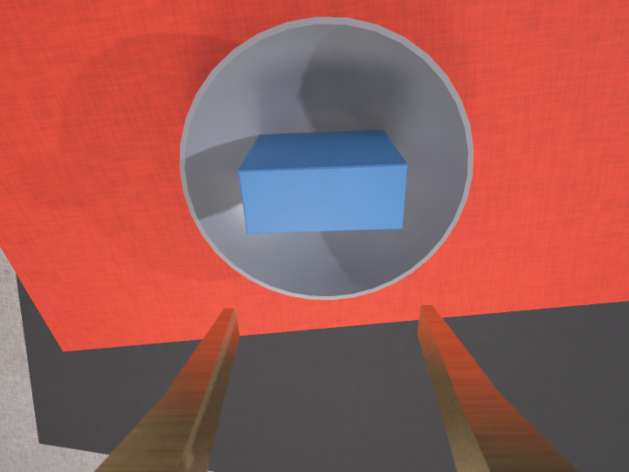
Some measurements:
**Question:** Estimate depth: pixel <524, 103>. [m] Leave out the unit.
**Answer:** 0.248

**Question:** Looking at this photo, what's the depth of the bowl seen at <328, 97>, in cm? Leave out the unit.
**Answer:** 24.3

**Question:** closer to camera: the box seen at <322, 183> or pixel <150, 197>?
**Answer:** box seen at <322, 183>

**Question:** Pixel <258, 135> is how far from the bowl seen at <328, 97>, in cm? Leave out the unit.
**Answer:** 5.3

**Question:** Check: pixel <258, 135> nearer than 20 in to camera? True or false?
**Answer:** true

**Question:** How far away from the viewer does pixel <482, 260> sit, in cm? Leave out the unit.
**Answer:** 30.6

